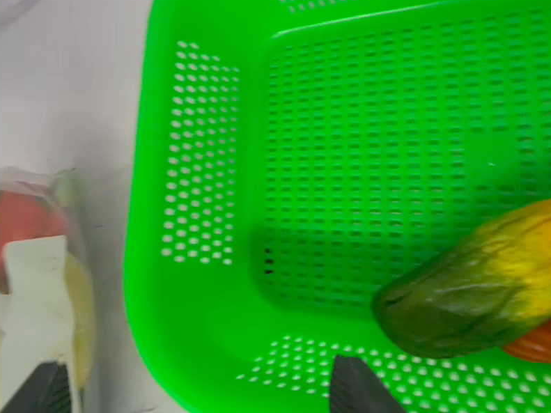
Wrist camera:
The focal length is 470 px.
The spot at (x=329, y=22) — depth? Roughly is fine. Don't use digits. -> thirty-four centimetres
The spot at (x=109, y=102): more than 30 centimetres from the lens or not? -> yes
need distance the spot at (x=186, y=359) to the spot at (x=427, y=298)
Roughly is fine. Don't use digits. -> thirteen centimetres
